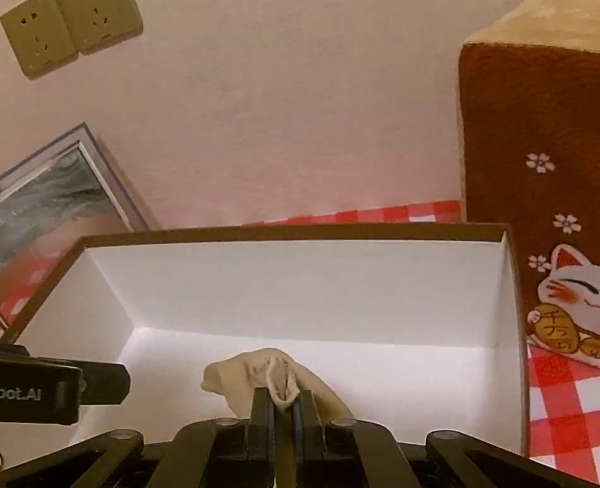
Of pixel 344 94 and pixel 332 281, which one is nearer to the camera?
pixel 332 281

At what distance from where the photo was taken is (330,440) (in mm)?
94

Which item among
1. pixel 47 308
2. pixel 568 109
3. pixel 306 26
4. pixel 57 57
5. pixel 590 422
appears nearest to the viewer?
pixel 568 109

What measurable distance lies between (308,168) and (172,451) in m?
0.45

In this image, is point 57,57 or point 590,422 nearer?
point 590,422

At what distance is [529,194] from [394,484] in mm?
236

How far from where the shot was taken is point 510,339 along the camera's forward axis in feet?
0.75

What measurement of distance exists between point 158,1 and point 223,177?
0.21m

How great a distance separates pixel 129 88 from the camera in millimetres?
472

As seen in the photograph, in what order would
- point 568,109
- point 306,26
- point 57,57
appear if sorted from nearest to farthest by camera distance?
point 568,109 → point 306,26 → point 57,57

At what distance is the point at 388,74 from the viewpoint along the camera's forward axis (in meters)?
0.43

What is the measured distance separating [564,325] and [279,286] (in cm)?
21.1

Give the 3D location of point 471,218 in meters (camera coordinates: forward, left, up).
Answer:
(0.298, -0.113, 0.018)

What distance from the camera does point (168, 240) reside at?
352 millimetres

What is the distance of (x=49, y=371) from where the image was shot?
0.471ft

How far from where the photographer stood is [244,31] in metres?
0.42

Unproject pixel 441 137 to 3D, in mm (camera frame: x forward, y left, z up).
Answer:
(460, -145, 110)

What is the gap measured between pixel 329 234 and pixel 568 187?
15.4 cm

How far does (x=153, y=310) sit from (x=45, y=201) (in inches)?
7.14

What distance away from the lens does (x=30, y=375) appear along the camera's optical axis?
0.448ft

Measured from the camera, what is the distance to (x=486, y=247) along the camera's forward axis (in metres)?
0.28

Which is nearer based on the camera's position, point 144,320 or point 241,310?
point 241,310

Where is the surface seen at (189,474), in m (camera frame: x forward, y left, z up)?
(0.070, 0.018, -0.038)
